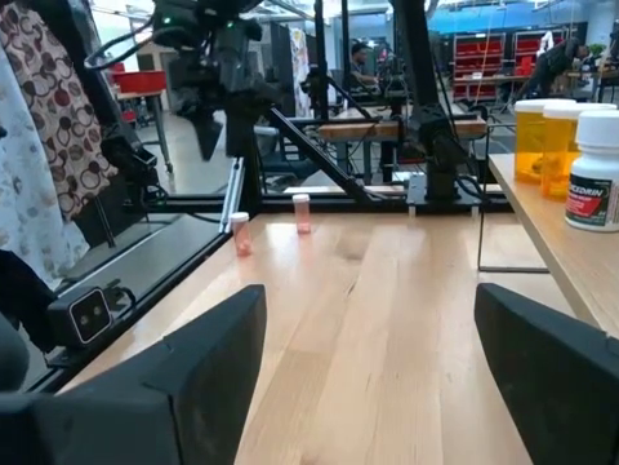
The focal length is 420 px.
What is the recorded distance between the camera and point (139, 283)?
58.0 centimetres

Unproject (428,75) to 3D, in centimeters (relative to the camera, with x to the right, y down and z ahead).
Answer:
(19.0, -24.9, 65.1)

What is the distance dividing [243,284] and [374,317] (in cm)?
18.5

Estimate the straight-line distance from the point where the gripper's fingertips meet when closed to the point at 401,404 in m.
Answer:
0.246

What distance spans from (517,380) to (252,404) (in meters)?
0.288

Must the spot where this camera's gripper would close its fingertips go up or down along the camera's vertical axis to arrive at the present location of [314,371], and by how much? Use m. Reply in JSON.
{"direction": "down", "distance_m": 0.103}

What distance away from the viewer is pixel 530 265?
0.518m

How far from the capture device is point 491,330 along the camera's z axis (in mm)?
96

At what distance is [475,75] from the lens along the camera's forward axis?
3274 millimetres

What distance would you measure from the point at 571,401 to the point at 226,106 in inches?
23.66

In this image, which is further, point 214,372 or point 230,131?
point 230,131

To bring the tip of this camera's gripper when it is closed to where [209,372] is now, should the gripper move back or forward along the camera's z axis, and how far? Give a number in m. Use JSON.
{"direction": "back", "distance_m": 0.038}

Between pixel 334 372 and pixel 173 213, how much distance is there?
628 millimetres

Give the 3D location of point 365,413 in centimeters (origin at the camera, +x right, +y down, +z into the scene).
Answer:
(4.3, 13.8, 31.5)

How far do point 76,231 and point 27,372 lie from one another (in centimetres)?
275.8

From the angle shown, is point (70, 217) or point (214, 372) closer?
point (214, 372)

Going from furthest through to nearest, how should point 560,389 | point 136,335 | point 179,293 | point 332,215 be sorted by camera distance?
point 332,215 > point 179,293 > point 136,335 > point 560,389

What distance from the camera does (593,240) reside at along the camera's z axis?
229 millimetres

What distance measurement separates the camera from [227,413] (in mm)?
79

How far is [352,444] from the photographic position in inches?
11.38

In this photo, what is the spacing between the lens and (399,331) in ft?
1.356

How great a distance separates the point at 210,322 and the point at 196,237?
2.230ft

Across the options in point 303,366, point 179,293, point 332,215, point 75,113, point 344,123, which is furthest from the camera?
point 75,113

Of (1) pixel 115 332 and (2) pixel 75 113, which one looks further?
(2) pixel 75 113

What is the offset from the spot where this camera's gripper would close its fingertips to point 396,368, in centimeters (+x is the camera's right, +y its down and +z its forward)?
(5.7, 10.0, 25.3)

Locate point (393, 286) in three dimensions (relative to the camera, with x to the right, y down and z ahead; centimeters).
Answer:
(10.3, 6.5, 50.2)

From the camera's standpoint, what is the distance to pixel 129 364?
0.067 m
